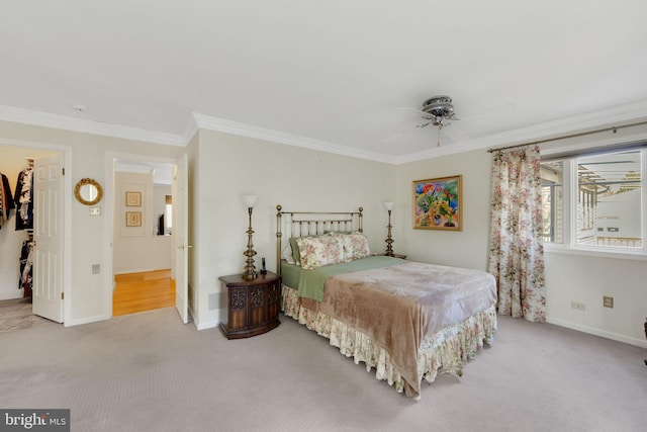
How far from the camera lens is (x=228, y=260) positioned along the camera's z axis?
11.5 feet

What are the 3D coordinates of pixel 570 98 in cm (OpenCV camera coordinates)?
(249, -118, 274)

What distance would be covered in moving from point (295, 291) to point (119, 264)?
5.35 metres

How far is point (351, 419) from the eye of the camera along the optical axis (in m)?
1.86

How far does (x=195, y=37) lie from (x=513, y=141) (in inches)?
158

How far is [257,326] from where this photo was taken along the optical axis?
3.18 m

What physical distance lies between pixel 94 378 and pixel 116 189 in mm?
5588

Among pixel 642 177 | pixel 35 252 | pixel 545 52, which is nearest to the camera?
pixel 545 52

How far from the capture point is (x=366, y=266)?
3475 mm

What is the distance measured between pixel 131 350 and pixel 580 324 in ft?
16.7

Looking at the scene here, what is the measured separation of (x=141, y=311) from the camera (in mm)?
3920

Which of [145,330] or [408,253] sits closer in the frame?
[145,330]

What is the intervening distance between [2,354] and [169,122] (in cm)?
290

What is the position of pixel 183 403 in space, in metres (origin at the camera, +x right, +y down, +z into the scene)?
(-1.03, 1.38, 2.01)

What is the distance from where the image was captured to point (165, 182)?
24.9 ft

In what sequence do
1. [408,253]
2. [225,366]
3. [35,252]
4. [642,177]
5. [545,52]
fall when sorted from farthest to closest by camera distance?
[408,253]
[35,252]
[642,177]
[225,366]
[545,52]

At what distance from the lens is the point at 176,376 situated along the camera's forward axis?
2.33m

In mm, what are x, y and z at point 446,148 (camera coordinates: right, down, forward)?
(2042, -1126, 4516)

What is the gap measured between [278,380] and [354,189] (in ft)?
10.8

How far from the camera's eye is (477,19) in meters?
1.69

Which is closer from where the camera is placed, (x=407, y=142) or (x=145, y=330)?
(x=145, y=330)

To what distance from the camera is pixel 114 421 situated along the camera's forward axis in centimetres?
182
